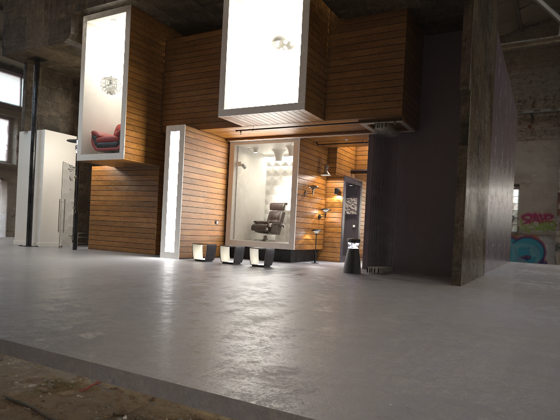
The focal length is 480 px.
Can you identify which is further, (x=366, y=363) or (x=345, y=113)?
(x=345, y=113)

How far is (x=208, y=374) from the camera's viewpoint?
253cm

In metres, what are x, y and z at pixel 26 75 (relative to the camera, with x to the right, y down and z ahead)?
(-7.06, -4.41, 13.48)

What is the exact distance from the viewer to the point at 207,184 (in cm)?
1189

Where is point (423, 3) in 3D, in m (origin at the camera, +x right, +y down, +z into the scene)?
(2.64, -4.25, 8.90)

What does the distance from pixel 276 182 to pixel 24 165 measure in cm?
712

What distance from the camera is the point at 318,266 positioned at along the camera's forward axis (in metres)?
11.1

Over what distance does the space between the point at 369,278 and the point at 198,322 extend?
5.29 m

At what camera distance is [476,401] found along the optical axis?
2318 millimetres

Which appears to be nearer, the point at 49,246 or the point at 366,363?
the point at 366,363

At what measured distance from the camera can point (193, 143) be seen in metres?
11.4

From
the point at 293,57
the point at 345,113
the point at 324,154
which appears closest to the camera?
the point at 345,113

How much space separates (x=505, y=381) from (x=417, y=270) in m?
7.86

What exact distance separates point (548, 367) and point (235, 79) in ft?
28.8

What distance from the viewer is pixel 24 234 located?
13.6 metres

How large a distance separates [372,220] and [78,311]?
663cm

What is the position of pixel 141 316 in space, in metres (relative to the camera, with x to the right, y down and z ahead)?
(-1.15, 0.68, 4.02)

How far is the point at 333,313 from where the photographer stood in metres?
4.64

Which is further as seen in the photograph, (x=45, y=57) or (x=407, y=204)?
(x=45, y=57)

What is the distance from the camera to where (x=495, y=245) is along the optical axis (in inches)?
527

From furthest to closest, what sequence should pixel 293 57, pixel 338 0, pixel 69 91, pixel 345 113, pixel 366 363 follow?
1. pixel 69 91
2. pixel 293 57
3. pixel 345 113
4. pixel 338 0
5. pixel 366 363

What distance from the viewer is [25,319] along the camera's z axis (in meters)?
3.68

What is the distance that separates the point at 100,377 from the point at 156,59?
10700 mm
